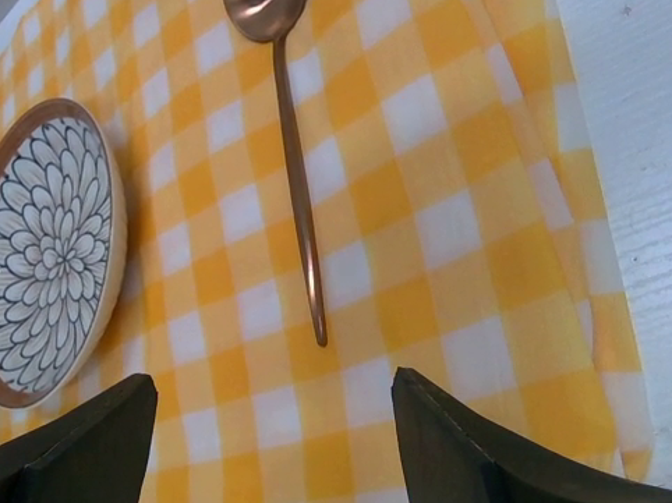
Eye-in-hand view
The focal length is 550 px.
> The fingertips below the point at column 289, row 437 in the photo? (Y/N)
N.
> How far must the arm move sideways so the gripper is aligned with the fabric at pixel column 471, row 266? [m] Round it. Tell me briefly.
About 0.07 metres right.
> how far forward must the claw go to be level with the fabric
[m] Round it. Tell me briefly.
0.06 metres.
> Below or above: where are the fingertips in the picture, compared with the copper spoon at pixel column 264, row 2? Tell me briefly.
The fingertips appear below the copper spoon at pixel column 264, row 2 in the picture.
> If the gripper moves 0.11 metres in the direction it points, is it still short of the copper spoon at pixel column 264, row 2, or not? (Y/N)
Y
